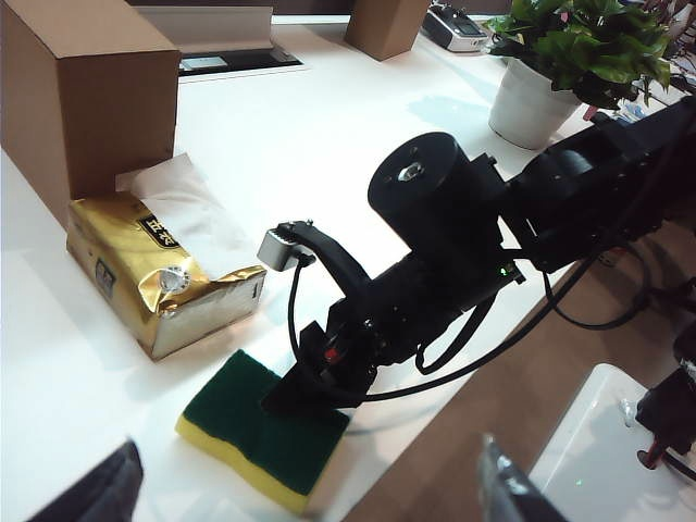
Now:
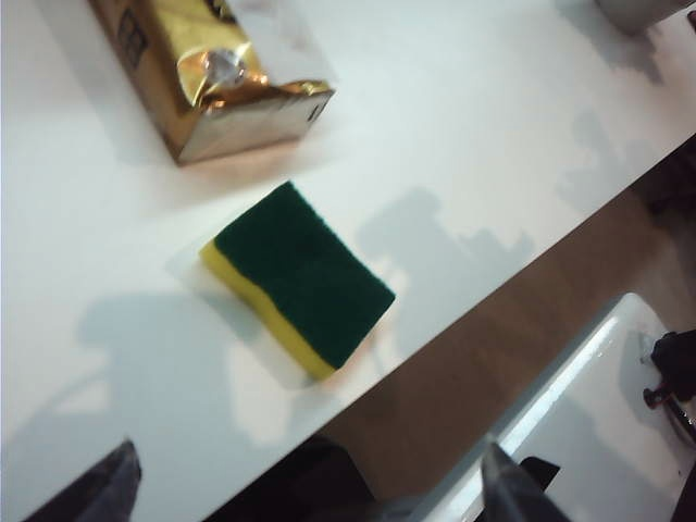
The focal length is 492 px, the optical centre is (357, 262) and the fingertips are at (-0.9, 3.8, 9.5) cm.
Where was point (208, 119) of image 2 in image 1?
[166, 319]
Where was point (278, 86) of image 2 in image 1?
[218, 280]
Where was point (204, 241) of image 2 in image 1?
[177, 417]
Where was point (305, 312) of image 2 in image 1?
[267, 452]
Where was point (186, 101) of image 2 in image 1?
[149, 311]
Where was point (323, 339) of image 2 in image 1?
[288, 472]
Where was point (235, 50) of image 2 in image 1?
[180, 265]
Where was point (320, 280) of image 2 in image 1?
[277, 422]
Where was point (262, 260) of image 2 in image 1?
[225, 419]
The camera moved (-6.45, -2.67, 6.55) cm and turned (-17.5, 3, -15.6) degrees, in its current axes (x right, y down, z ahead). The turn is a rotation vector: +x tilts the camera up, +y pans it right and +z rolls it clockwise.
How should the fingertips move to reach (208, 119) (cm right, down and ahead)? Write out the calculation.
In image 1: (166, 319)
Lens distortion: small
Without the rotation = (166, 319) rotated by (17.5, -3, 15.6) degrees = (142, 108)
Shift in x = 142 - 208 = -66 px
Pixels from centre = 142 - 357 = -215 px
Depth = (focal length * move right - pixels from centre * move ahead) / shift = (492 * (-6.45) - (-215) * 6.55) / (-66) = (-3173.4 - (-1408.25)) / (-66) = -1765.15 / (-66) = 26.7 cm
Right of the camera = (x - centre x) * depth / focal length = (208 - 357) * 26.7 / 492 = -8.1 cm
Down from the camera = (y - centre y) * depth / focal length = (119 - 262) * 26.7 / 492 = -7.8 cm
From the fingertips = (right, down, depth) - fingertips = (-8.1, -7.8, 26.7) - (-0.9, 3.8, 9.5) = (-7.2, -11.6, 17.2) cm
Would closing now pinch that exact spot? no
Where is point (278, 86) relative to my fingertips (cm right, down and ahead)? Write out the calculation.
In image 1: (218, 280)
Lens distortion: small
Without the rotation = (218, 280) rotated by (17.5, -3, 15.6) degrees = (204, 82)
Shift in x = 204 - 278 = -74 px
Pixels from centre = 204 - 357 = -153 px
Depth = (focal length * move right - pixels from centre * move ahead) / shift = (492 * (-6.45) - (-153) * 6.55) / (-74) = (-3173.4 - (-1002.15)) / (-74) = -2171.25 / (-74) = 29.3 cm
Right of the camera = (x - centre x) * depth / focal length = (278 - 357) * 29.3 / 492 = -4.7 cm
Down from the camera = (y - centre y) * depth / focal length = (86 - 262) * 29.3 / 492 = -10.5 cm
From the fingertips = (right, down, depth) - fingertips = (-4.7, -10.5, 29.3) - (-0.9, 3.8, 9.5) = (-3.8, -14.3, 19.8) cm
Would closing now pinch that exact spot? no
